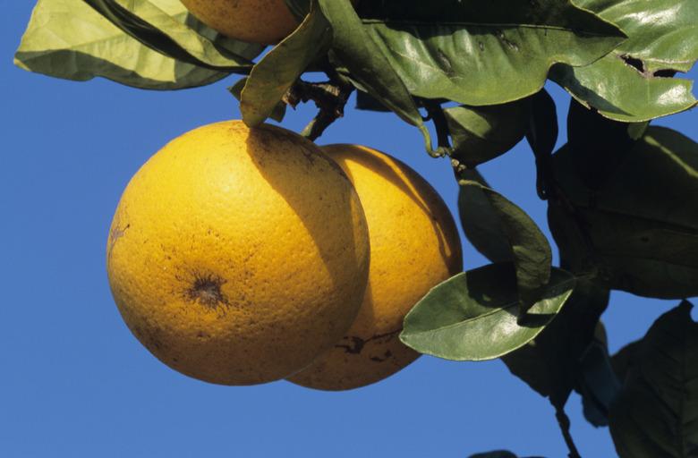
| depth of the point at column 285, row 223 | 0.622 m |
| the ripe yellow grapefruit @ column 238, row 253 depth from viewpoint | 0.617 m |
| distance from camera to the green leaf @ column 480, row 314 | 0.660 m |
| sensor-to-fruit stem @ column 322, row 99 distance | 0.691 m |
